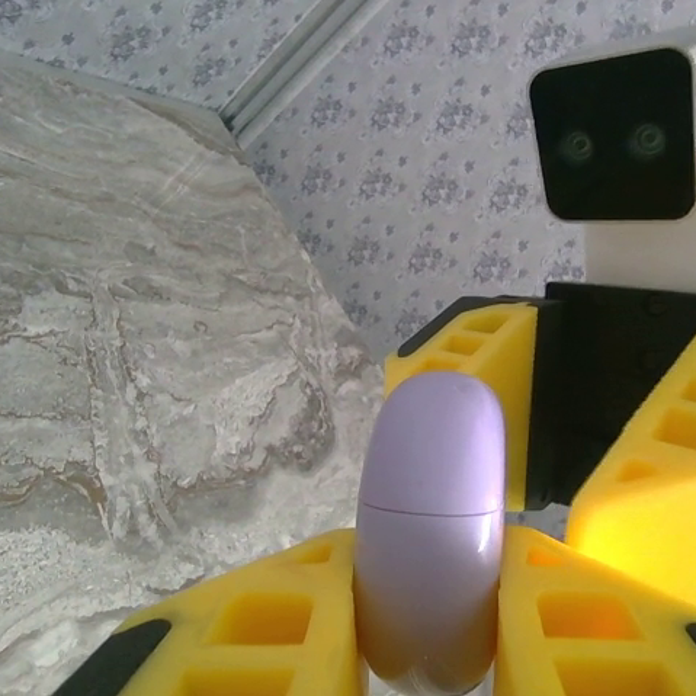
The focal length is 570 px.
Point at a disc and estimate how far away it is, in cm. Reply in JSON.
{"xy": [432, 538], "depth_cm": 6.6}
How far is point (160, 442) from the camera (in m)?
0.388
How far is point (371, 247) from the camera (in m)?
0.746
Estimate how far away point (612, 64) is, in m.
0.123
